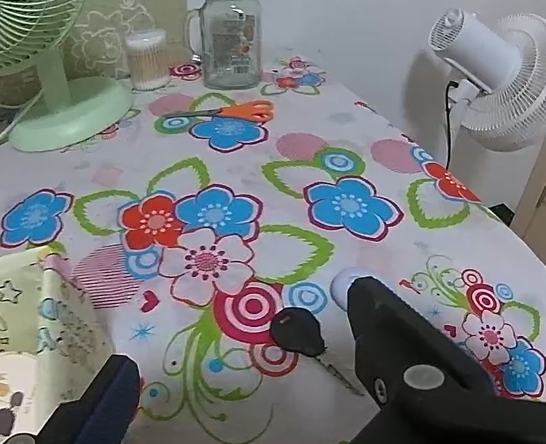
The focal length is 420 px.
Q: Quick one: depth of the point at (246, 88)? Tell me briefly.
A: Roughly 0.527m.
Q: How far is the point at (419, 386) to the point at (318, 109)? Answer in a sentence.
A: I'd say 0.448m.
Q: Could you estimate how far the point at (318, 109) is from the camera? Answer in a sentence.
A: That's 0.480m.
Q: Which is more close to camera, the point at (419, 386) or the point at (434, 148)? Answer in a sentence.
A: The point at (419, 386) is the nearer one.
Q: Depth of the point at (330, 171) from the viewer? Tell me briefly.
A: 0.385m.
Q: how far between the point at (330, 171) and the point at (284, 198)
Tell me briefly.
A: approx 0.059m
